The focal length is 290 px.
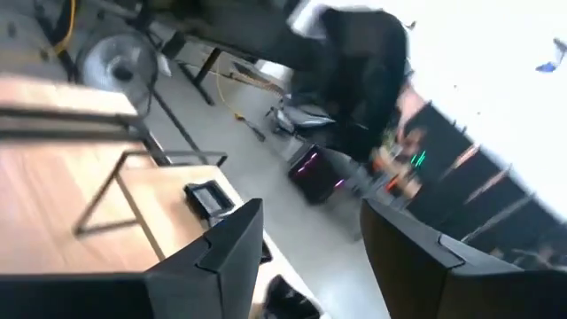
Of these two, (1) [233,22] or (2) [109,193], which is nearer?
(1) [233,22]

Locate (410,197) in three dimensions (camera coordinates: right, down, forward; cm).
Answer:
(136.1, 42.0, 320.0)

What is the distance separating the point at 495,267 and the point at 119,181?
0.430 meters

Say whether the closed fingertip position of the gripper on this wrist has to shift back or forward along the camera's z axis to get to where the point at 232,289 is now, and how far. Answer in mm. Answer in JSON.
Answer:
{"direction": "back", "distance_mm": 42}

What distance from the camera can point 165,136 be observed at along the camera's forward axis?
2275 mm

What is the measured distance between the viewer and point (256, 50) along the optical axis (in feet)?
0.615

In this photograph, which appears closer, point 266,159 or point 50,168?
point 50,168

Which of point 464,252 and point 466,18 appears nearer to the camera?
point 464,252

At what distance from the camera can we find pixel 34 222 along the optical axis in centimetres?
42.1

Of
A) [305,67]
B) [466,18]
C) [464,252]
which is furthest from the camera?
[466,18]

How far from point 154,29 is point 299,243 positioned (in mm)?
2645

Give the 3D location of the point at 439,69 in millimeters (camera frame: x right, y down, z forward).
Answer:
(1729, -1032, 3264)

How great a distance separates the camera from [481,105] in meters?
3.110

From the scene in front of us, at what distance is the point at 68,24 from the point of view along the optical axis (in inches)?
77.60

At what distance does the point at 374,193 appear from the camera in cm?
320.8

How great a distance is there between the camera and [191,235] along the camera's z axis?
15.57 inches

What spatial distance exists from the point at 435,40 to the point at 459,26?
263 mm

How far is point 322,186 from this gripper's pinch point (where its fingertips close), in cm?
289.7

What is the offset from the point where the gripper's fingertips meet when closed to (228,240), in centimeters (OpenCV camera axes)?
(-2.6, 0.2, -3.8)

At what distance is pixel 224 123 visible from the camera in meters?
3.073

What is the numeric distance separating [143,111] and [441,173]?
124.60 inches

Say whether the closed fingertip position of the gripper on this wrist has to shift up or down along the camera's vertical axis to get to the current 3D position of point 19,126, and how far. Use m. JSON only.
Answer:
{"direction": "up", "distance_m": 0.079}

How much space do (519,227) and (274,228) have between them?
267.7 centimetres

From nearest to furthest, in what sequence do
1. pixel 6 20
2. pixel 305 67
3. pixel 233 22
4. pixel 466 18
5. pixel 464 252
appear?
pixel 464 252 < pixel 233 22 < pixel 305 67 < pixel 6 20 < pixel 466 18

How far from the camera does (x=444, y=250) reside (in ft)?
0.214

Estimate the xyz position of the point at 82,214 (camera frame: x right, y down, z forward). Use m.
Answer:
(-0.345, 0.092, 0.475)

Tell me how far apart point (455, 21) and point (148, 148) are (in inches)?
142.55
